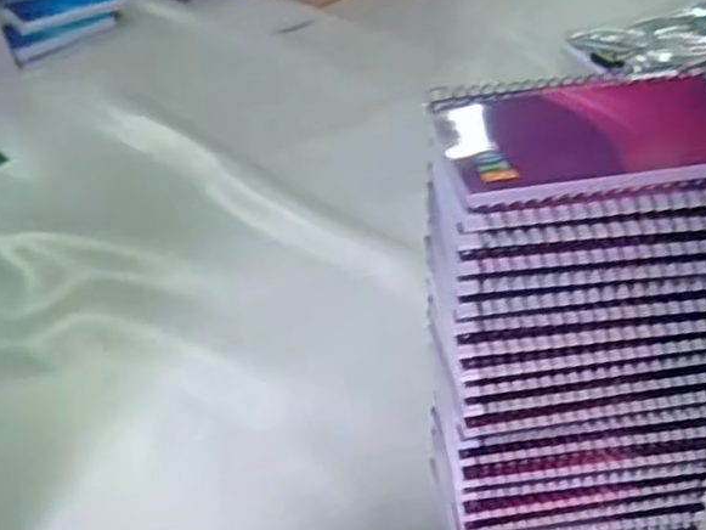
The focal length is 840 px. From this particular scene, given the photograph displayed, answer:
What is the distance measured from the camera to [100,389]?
1.982ft

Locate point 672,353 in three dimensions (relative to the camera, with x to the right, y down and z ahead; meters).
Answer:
(0.141, 0.039, 0.362)

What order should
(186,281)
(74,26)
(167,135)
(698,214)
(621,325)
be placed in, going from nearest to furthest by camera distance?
(698,214) < (621,325) < (186,281) < (167,135) < (74,26)

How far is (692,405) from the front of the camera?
0.384 m

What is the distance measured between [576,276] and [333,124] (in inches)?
22.46

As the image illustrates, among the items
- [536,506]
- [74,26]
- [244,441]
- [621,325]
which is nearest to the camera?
[621,325]

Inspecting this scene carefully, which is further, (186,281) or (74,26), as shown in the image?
(74,26)

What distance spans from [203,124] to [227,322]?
0.306 metres

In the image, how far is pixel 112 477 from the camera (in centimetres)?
55.3

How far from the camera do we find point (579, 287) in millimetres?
336

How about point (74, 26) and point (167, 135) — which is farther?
point (74, 26)

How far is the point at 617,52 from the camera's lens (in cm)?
93.5

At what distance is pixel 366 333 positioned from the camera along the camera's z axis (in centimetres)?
61.2

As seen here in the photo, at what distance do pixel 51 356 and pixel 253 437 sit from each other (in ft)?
0.549

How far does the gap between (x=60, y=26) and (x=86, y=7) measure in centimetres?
5.5

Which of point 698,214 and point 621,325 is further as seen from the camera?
point 621,325

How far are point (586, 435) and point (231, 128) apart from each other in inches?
22.83

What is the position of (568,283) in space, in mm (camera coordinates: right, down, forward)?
(86, 7, 331)

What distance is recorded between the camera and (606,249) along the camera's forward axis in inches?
12.74

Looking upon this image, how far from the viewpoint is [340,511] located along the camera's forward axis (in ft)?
1.687

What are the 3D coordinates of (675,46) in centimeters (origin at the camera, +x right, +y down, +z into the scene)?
(37.3, -25.3, 94.4)

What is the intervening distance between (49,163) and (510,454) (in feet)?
2.061

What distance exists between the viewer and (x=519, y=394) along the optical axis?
367 mm
